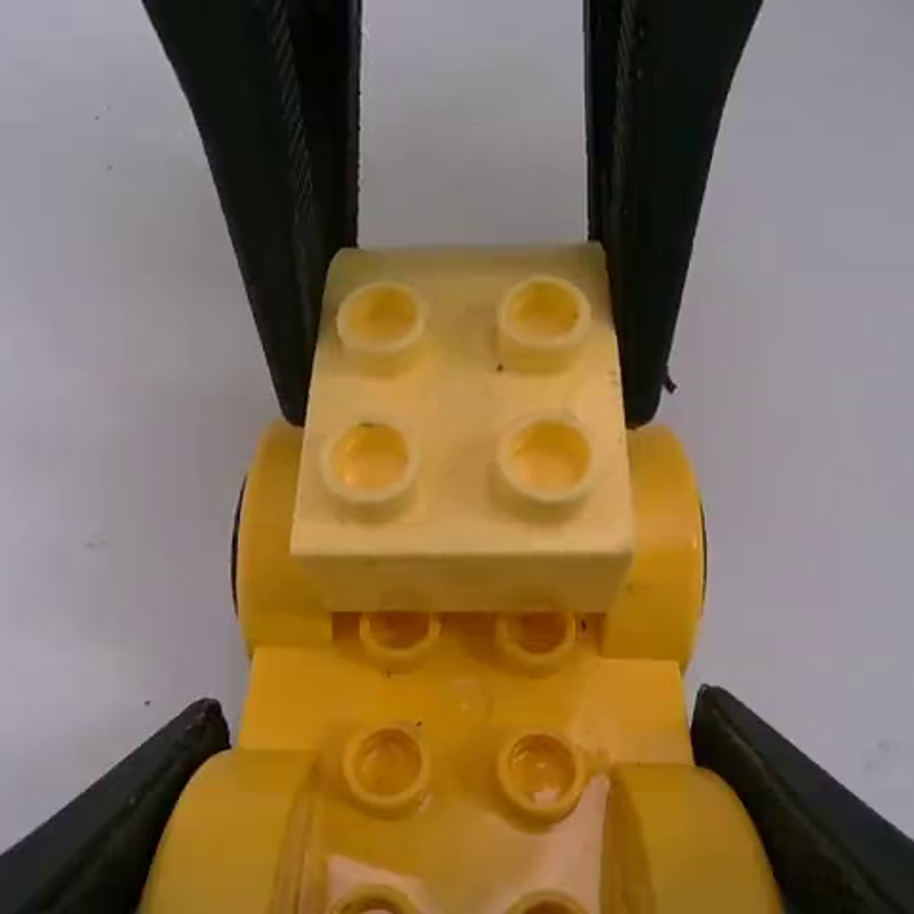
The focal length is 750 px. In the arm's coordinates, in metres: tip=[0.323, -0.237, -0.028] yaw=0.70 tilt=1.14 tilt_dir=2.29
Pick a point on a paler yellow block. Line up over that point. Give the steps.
Paler yellow block: at (461, 459)
Going straight down, the gripper lands at: (458, 733)
Gap right in the image ≈ 0.003 m
Gap up in the image ≈ 0.014 m
Image right, in the arm's axes = (cos(yaw), sin(yaw)) = (cos(0.70), sin(0.70)) = (0.765, 0.644)
Image up, in the arm's axes = (-sin(yaw), cos(yaw)) = (-0.644, 0.765)
Move = gap right · image right + gap up · image up = 0.003 · (0.765, 0.644) + 0.014 · (-0.644, 0.765) = (-0.007, 0.013) m
Goal = tip + move = (0.323, -0.237) + (-0.007, 0.013) = (0.316, -0.224) m
Length of the move = √((-0.007)² + 0.013²) = 0.015 m
Lined up before moving (within 0.02 m)? 0.015 < 0.02, so yes
